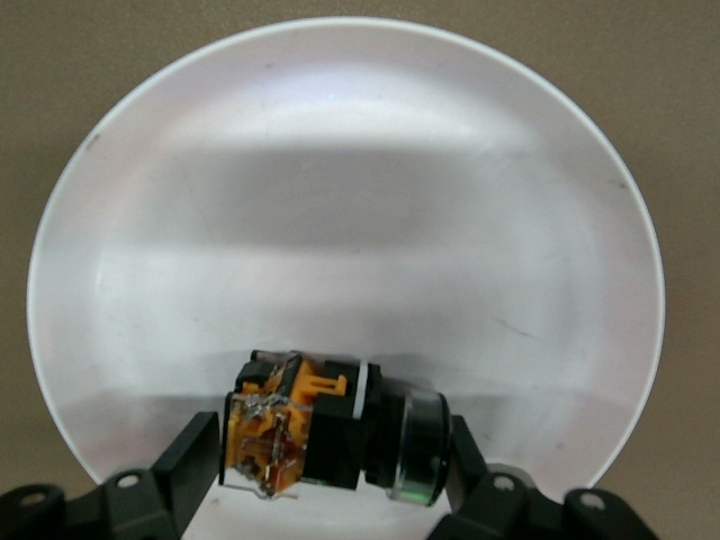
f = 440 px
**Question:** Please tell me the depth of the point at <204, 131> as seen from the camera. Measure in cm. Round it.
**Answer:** 12 centimeters

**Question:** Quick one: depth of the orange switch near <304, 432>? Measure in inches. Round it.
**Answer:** 5 inches

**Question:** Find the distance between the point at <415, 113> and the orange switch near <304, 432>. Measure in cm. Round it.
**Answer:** 9 centimeters

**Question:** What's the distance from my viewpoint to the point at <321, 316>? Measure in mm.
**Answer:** 143 millimeters

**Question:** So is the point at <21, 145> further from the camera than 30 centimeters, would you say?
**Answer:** No

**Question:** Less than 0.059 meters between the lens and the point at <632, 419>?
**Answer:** No

